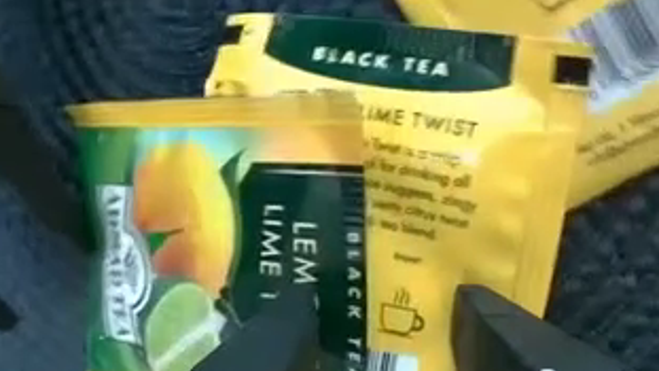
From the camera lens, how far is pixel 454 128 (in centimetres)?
10.6

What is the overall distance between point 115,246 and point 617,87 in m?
0.098

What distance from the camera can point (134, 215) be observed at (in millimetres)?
137

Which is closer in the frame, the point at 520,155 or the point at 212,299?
the point at 520,155

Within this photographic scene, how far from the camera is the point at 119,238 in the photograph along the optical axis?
0.140 metres

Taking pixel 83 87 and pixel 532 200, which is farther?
pixel 83 87

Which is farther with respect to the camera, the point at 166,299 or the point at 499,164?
the point at 166,299

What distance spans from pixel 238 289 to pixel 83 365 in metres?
0.057

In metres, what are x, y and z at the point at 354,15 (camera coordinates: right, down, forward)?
(0.004, -0.029, 0.118)

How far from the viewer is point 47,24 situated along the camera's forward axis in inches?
6.11

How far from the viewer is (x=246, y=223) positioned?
121 millimetres

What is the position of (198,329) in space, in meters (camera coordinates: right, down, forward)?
(-0.024, 0.027, 0.128)

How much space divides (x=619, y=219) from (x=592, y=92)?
0.062ft

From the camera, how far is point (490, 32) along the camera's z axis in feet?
0.336

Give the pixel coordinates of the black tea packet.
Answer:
(422, 189)

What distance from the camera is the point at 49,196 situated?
140mm

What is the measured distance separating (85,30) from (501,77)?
0.092 m

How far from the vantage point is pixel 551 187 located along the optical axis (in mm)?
101
